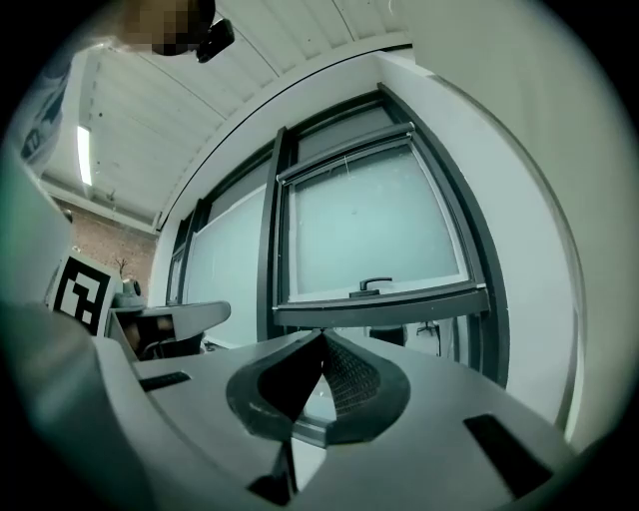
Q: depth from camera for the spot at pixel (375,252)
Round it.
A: 60 centimeters
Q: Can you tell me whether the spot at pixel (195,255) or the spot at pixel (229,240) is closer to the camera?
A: the spot at pixel (229,240)
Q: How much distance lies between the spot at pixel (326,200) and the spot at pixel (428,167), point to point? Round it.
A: 52 centimeters
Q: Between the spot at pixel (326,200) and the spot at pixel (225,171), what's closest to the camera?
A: the spot at pixel (326,200)
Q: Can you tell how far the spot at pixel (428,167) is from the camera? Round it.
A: 51 centimeters
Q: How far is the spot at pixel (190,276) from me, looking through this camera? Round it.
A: 149 centimeters
